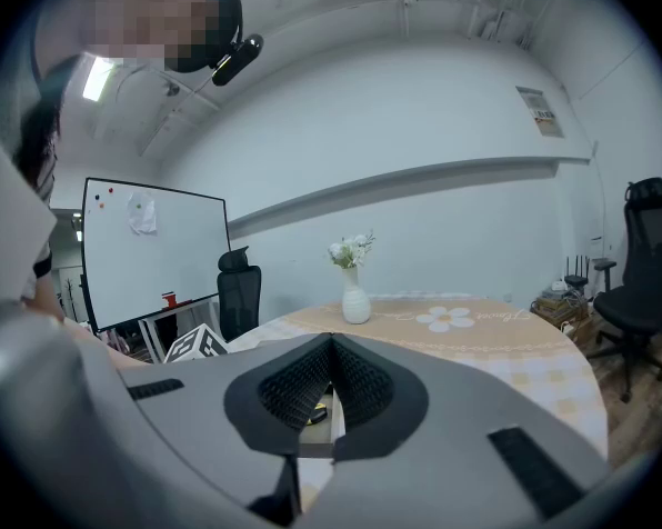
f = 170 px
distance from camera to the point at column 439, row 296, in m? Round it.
about 0.63 m
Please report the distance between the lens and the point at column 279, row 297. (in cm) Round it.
about 159 cm
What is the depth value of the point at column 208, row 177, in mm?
about 1536 mm
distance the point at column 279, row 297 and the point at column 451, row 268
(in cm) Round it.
about 152 cm
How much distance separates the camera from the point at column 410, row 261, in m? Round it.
about 1.20 m
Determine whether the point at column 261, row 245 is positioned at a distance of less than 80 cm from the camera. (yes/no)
no
